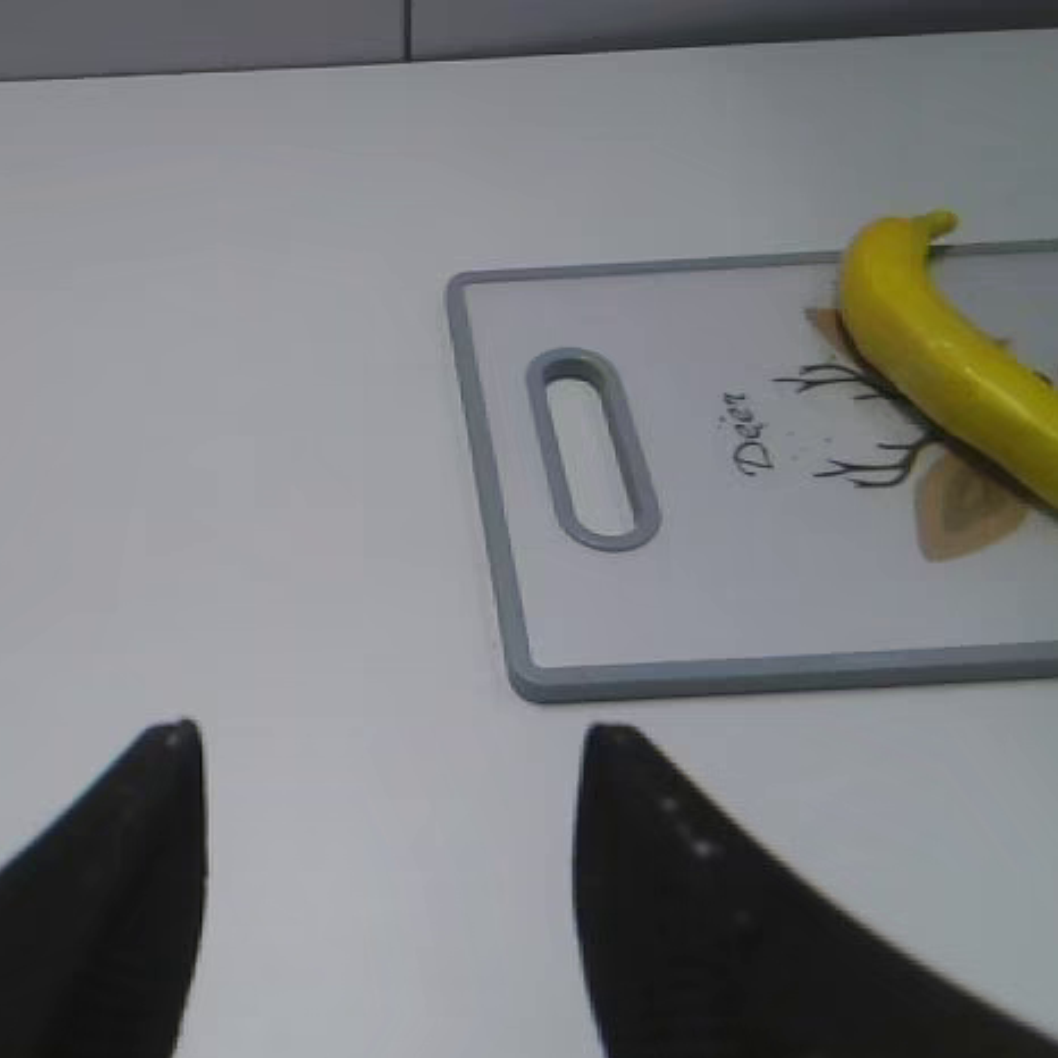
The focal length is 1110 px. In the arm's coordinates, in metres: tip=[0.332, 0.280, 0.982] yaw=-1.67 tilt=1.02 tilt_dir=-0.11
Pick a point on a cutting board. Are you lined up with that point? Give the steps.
Cutting board: pixel (750, 521)
Spot straight below the gripper: below the picture
Error right in the picture ≈ 0.145 m
Error up in the picture ≈ 0.211 m
Picture right, in the arm's axes = (cos(yaw), sin(yaw)) = (cos(-1.67), sin(-1.67)) = (-0.099, -0.995)
Picture up, in the arm's axes = (-sin(yaw), cos(yaw)) = (0.995, -0.099)
Move = error right × picture right + error up × picture up = 0.145 × (-0.099, -0.995) + 0.211 × (0.995, -0.099) = (0.196, -0.165) m
New position = tip + move = (0.332, 0.280) + (0.196, -0.165) = (0.528, 0.115) m
Distance to move = √(0.196² + (-0.165)²) = 0.256 m
Lined up (within 0.02 m)? 0.256 ≥ 0.02, so no
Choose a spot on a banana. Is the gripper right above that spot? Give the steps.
Banana: pixel (956, 373)
Spot straight below the gripper: below the picture
Error right in the picture ≈ 0.223 m
Error up in the picture ≈ 0.258 m
Picture right, in the arm's axes = (cos(yaw), sin(yaw)) = (cos(-1.67), sin(-1.67)) = (-0.099, -0.995)
Picture up, in the arm's axes = (-sin(yaw), cos(yaw)) = (0.995, -0.099)
Move = error right × picture right + error up × picture up = 0.223 × (-0.099, -0.995) + 0.258 × (0.995, -0.099) = (0.235, -0.247) m
New position = tip + move = (0.332, 0.280) + (0.235, -0.247) = (0.567, 0.033) m
Distance to move = √(0.235² + (-0.247)²) = 0.341 m
Lined up (within 0.02 m)? 0.341 ≥ 0.02, so no
